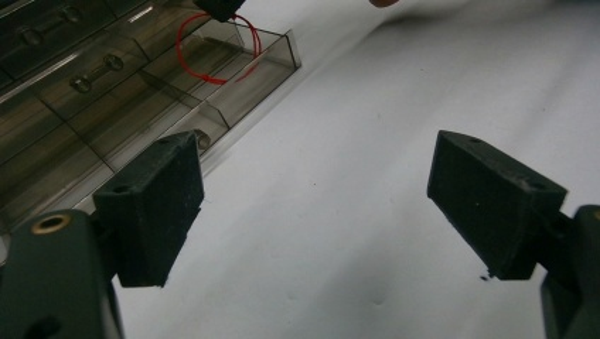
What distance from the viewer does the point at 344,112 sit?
0.195m

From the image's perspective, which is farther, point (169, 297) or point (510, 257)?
point (169, 297)

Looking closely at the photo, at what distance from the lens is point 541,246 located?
68 millimetres

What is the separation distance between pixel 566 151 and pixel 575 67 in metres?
0.064

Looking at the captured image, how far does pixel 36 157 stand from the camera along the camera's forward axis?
0.201 metres

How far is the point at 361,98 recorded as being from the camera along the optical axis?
0.654 ft

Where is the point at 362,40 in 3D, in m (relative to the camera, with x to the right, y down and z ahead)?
(0.049, -0.102, 0.241)

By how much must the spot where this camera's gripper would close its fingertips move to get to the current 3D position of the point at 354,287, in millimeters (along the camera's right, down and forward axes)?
(18, 54, 20)

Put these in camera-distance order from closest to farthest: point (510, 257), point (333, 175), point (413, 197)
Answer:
point (510, 257) → point (413, 197) → point (333, 175)

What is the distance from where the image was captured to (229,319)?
133 mm

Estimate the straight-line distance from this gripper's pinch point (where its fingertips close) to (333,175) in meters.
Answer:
0.061

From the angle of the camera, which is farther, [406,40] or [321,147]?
[406,40]

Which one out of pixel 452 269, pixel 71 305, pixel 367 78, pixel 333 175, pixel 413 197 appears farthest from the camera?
pixel 367 78

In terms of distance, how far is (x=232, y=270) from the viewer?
14.7 centimetres

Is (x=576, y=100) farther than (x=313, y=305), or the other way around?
(x=576, y=100)

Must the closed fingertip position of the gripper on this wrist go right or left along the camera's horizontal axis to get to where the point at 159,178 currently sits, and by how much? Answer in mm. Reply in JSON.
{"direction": "left", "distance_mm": 40}

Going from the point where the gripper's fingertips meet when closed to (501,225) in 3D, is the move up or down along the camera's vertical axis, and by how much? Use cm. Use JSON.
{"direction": "down", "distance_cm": 1.8}

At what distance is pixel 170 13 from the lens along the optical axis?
0.748 ft

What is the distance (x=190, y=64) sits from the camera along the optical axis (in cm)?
25.2

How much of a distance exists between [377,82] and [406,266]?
12.5 centimetres

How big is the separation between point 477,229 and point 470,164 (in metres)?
0.018

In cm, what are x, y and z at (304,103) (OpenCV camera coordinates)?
(0.3, -4.5, 21.1)

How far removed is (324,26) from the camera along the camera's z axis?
0.272m

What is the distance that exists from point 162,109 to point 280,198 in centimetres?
14.6

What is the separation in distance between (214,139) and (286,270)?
10.8cm

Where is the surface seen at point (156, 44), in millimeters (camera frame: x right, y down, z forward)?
(-108, -94, 229)
